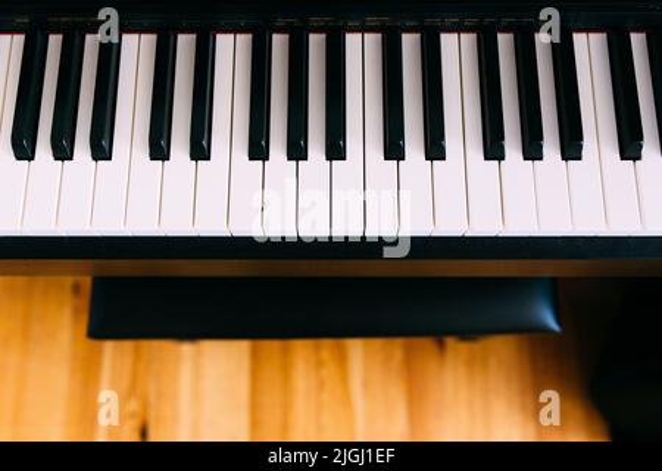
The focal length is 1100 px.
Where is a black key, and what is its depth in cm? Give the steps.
Pixel: (433, 96)
Endpoints: (430, 28), (436, 159)
Apparent size = sqrt((436 - 430)^2 + (159 - 28)^2) = 131 px
True size ≈ 9.3 cm
Distance from the camera = focal length * true size / apparent size = 1100 * 9.3 / 131 = 78.1 cm
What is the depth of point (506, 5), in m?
0.778
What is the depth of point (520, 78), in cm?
78.3
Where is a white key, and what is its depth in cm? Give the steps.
Pixel: (375, 149)
Endpoints: (369, 33), (383, 236)
Apparent size = sqrt((383 - 369)^2 + (236 - 33)^2) = 203 px
True size ≈ 14.2 cm
Distance from the camera = focal length * true size / apparent size = 1100 * 14.2 / 203 = 76.9 cm
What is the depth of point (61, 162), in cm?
76.8
